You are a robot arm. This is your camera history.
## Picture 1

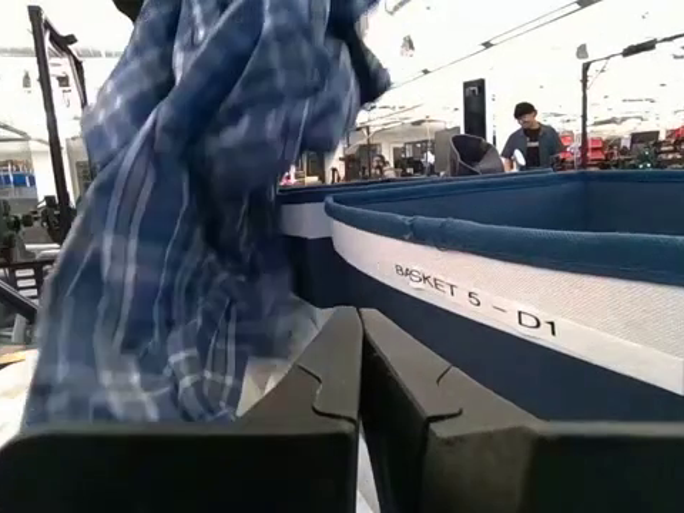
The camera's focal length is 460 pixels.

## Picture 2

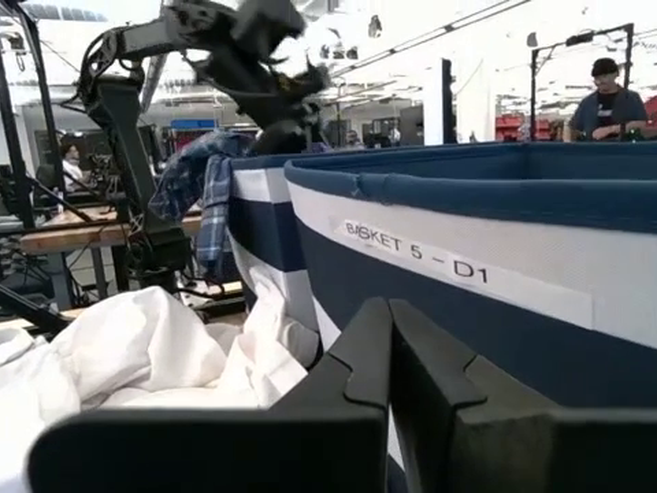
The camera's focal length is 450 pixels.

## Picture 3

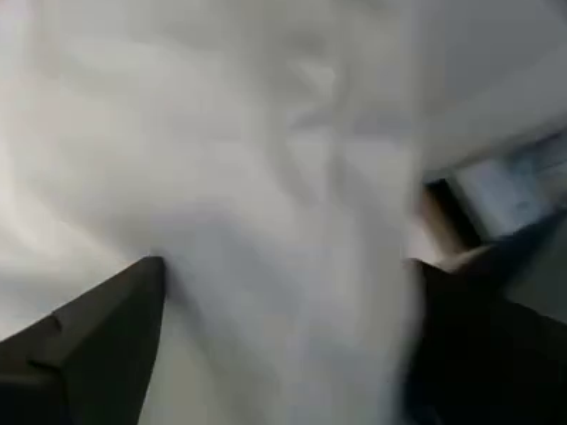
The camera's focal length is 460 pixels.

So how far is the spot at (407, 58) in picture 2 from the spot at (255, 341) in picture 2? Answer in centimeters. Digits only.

510.4

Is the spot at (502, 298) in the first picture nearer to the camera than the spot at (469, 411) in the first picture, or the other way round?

spot at (469, 411) in the first picture

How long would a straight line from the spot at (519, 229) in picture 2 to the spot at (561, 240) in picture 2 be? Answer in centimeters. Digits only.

1.2

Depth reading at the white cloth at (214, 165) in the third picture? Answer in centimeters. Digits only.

11.1

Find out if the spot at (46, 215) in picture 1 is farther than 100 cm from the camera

Yes

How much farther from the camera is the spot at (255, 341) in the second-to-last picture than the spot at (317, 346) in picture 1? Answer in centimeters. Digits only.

32.0

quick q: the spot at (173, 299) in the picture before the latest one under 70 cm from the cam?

Yes

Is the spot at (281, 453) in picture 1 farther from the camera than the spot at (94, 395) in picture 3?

No

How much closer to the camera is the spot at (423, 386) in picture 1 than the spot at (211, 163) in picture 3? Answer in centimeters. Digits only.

4.2

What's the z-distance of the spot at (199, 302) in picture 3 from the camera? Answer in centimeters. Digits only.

10.8

